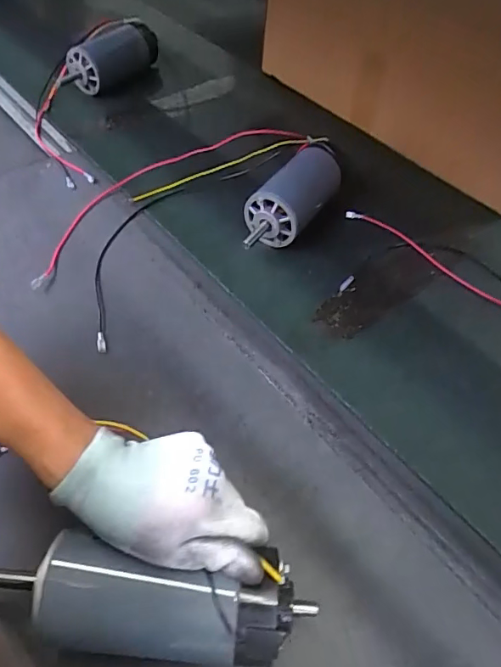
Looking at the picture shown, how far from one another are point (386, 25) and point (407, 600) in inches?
30.83

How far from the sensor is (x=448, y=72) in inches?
33.14

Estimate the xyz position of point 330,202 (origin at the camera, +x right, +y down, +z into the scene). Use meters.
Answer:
(0.114, -0.186, 0.688)

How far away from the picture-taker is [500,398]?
49.9 cm

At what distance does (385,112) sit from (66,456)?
863 millimetres

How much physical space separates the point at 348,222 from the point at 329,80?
0.464 meters

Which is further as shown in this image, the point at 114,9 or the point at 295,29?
the point at 114,9

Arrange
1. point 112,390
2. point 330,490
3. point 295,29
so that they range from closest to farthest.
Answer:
1. point 330,490
2. point 112,390
3. point 295,29

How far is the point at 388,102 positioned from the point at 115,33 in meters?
0.510

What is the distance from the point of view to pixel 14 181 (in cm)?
71.4

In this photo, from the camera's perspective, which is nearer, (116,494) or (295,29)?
(116,494)

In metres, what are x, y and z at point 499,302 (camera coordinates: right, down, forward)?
(0.304, -0.038, 0.592)

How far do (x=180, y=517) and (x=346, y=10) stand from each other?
79.8cm

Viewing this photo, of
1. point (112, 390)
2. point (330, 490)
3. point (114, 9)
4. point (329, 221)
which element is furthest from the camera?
point (114, 9)

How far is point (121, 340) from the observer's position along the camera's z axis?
536 millimetres

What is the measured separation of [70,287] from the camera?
0.584 m

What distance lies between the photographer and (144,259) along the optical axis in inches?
24.23

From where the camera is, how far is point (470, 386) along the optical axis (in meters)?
0.503

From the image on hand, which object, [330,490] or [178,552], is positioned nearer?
[178,552]

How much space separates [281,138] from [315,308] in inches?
9.69

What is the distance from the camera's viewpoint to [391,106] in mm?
902

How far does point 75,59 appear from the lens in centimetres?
83.4

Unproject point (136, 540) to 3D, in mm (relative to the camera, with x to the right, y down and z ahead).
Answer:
(-71, 128, 302)
